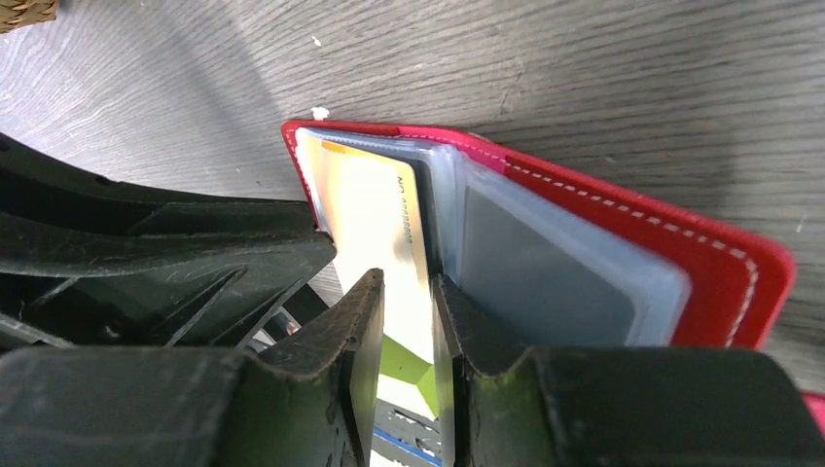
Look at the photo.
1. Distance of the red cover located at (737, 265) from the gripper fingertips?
The fingertips are 0.095 m from the red cover located at (737, 265).
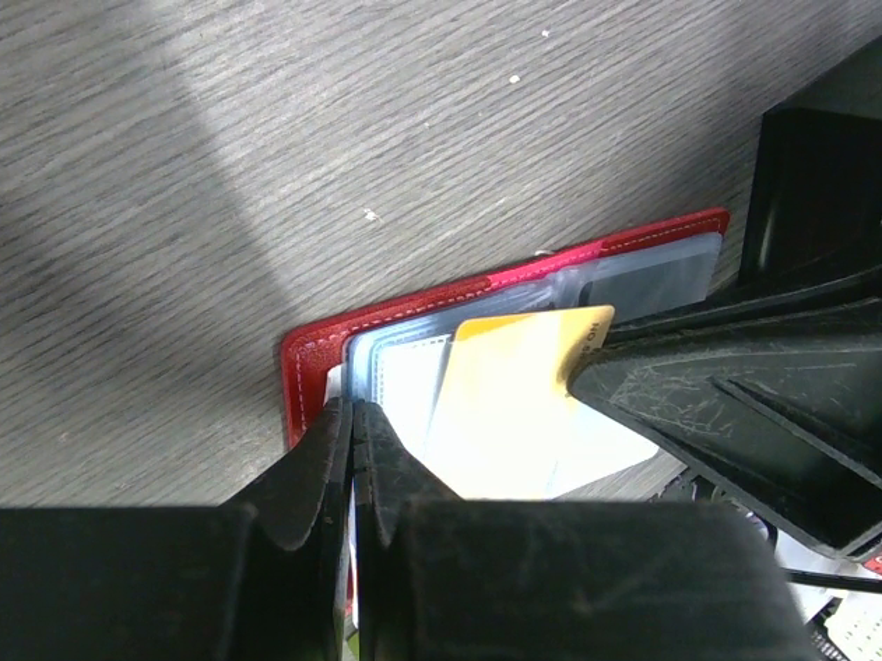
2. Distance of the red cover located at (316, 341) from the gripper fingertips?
The fingertips are 0.022 m from the red cover located at (316, 341).
